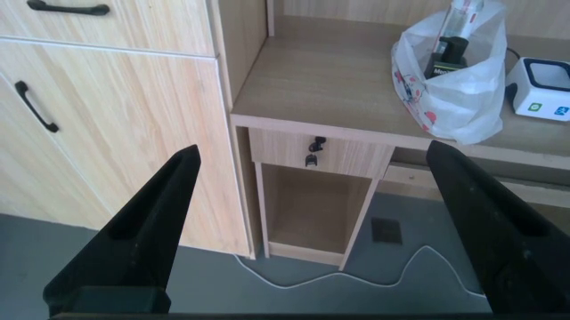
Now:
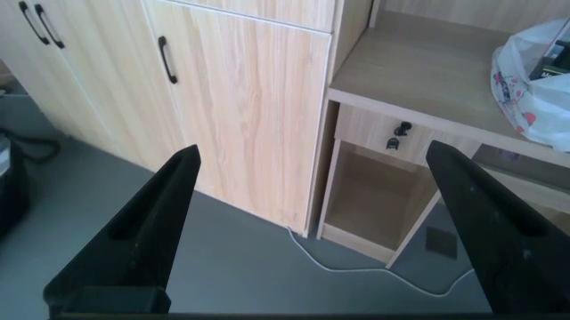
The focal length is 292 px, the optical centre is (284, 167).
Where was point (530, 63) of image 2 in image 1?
[425, 56]
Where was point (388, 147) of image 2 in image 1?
[307, 163]
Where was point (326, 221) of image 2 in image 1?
[270, 240]
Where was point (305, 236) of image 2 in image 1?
[253, 258]
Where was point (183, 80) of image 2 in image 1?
[65, 126]
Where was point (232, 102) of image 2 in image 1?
[131, 142]
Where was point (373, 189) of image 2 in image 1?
[313, 194]
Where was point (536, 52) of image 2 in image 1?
[428, 45]
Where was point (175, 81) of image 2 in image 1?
[55, 129]
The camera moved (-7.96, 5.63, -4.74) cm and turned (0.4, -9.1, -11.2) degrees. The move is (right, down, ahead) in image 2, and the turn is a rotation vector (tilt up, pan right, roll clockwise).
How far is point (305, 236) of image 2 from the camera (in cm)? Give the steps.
Same point in image 1: (253, 258)
Lens distortion: small
Without the rotation = (253, 258) rotated by (-0.4, 9.1, 11.2) degrees = (282, 256)
Shift in x = 282 - 305 = -23 px
Pixels from centre = 282 - 284 = -2 px
Depth = (focal length × move right - pixels from centre × move ahead) / shift = (292 × (-7.96) - (-2) × (-4.74)) / (-23) = (-2324.32 - 9.48) / (-23) = -2333.8 / (-23) = 101.5 cm
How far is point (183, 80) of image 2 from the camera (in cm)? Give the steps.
Same point in image 1: (65, 126)
Lens distortion: small
Without the rotation = (65, 126) rotated by (-0.4, 9.1, 11.2) degrees = (141, 98)
Shift in x = 141 - 183 = -42 px
Pixels from centre = 141 - 284 = -143 px
Depth = (focal length × move right - pixels from centre × move ahead) / shift = (292 × (-7.96) - (-143) × (-4.74)) / (-42) = (-2324.32 - 677.82) / (-42) = -3002.14 / (-42) = 71.5 cm
